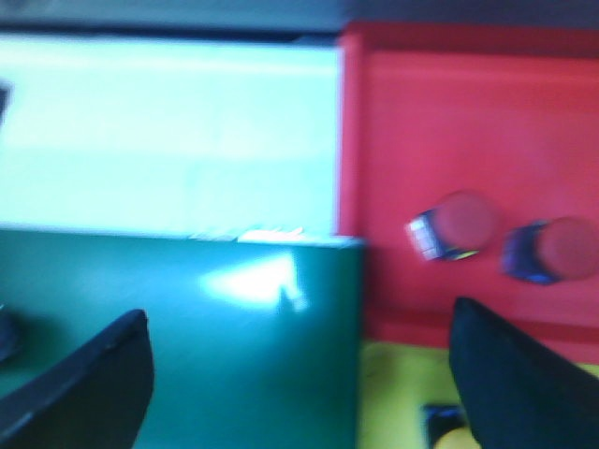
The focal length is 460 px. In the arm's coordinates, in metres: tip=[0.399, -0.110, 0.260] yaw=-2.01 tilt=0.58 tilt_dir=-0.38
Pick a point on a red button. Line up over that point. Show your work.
Red button: at (568, 240)
Spot straight below the gripper: (318, 325)
Offset right in the image ≈ 0.150 m
Offset up in the image ≈ 0.046 m
Image right, in the arm's axes = (cos(yaw), sin(yaw)) = (cos(-2.01), sin(-2.01)) = (-0.425, -0.905)
Image up, in the arm's axes = (-sin(yaw), cos(yaw)) = (0.905, -0.425)
Move = offset right × image right + offset up × image up = 0.150 × (-0.425, -0.905) + 0.046 × (0.905, -0.425) = (-0.022, -0.155) m
Goal = tip + move = (0.399, -0.110) + (-0.022, -0.155) = (0.377, -0.265) m
Length of the move = √((-0.022)² + (-0.155)²) = 0.157 m
Lined up before the move (within 0.02 m)? 0.157 ≥ 0.02, so no
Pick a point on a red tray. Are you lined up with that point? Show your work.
Red tray: at (488, 109)
Spot straight below the gripper: (318, 325)
Offset right in the image ≈ 0.139 m
Offset up in the image ≈ 0.163 m
Image right, in the arm's axes = (cos(yaw), sin(yaw)) = (cos(-2.01), sin(-2.01)) = (-0.425, -0.905)
Image up, in the arm's axes = (-sin(yaw), cos(yaw)) = (0.905, -0.425)
Move = offset right × image right + offset up × image up = 0.139 × (-0.425, -0.905) + 0.163 × (0.905, -0.425) = (0.088, -0.195) m
Goal = tip + move = (0.399, -0.110) + (0.088, -0.195) = (0.487, -0.305) m
Length of the move = √(0.088² + (-0.195)²) = 0.214 m
Lined up (within 0.02 m)? 0.214 ≥ 0.02, so no
